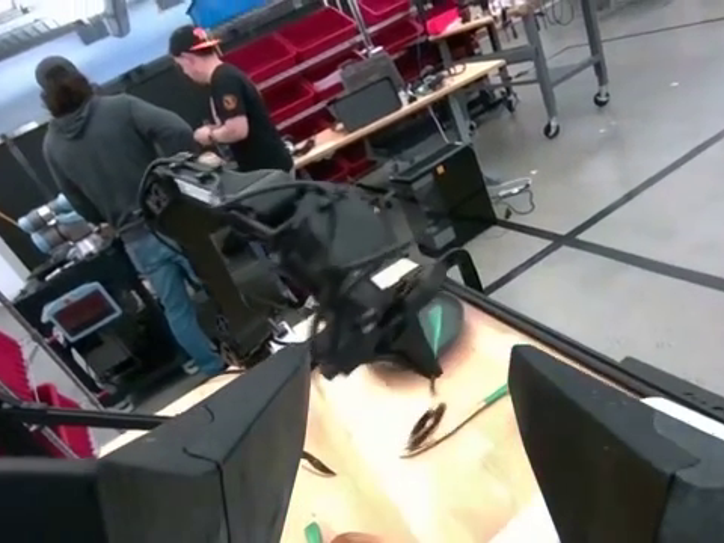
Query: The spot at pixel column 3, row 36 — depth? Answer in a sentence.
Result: The camera sees the spot at pixel column 3, row 36 at a depth of 4.05 metres.
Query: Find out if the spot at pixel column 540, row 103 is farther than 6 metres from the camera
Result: Nope.
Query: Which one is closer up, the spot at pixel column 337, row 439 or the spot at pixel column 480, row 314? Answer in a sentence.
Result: Depth-wise, of the spot at pixel column 337, row 439 and the spot at pixel column 480, row 314, the nearer is the spot at pixel column 337, row 439.
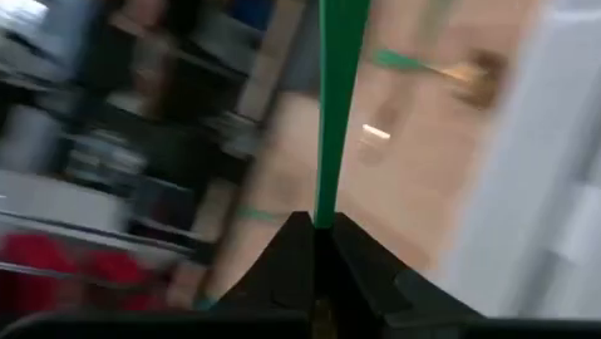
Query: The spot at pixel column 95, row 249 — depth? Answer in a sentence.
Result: The camera sees the spot at pixel column 95, row 249 at a depth of 1.82 metres.
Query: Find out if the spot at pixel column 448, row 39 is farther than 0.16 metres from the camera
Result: Yep.
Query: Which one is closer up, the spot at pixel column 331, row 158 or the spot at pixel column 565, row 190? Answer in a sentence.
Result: Depth-wise, of the spot at pixel column 331, row 158 and the spot at pixel column 565, row 190, the nearer is the spot at pixel column 331, row 158.
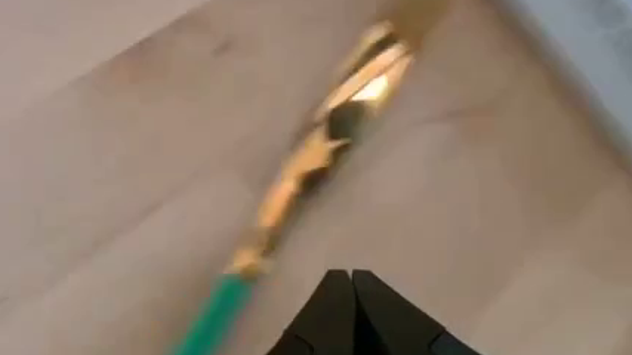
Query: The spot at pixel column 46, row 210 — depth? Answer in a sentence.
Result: The camera sees the spot at pixel column 46, row 210 at a depth of 0.14 metres.
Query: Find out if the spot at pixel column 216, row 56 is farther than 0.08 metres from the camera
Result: Yep.
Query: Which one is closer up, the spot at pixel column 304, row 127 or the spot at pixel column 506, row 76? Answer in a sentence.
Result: Depth-wise, of the spot at pixel column 304, row 127 and the spot at pixel column 506, row 76, the nearer is the spot at pixel column 304, row 127.
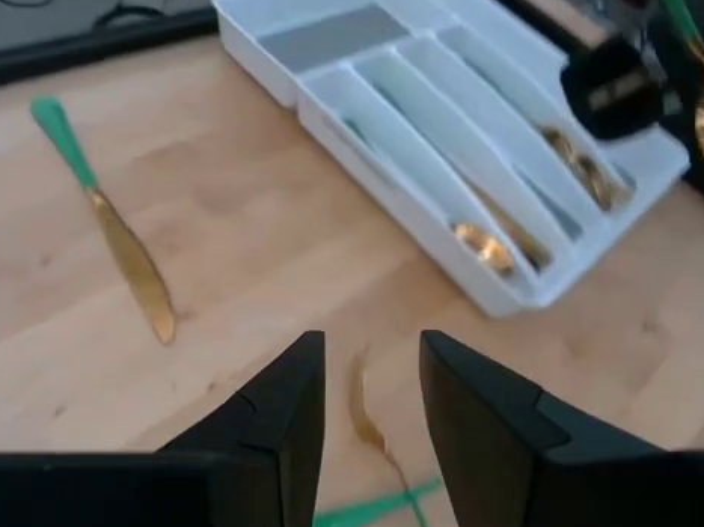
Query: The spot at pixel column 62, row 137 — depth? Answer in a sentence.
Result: The camera sees the spot at pixel column 62, row 137 at a depth of 0.36 metres.
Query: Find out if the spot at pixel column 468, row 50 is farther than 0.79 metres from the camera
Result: Nope.
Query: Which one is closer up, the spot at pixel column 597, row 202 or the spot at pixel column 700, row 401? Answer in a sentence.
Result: Depth-wise, of the spot at pixel column 597, row 202 and the spot at pixel column 700, row 401, the nearer is the spot at pixel column 700, row 401.
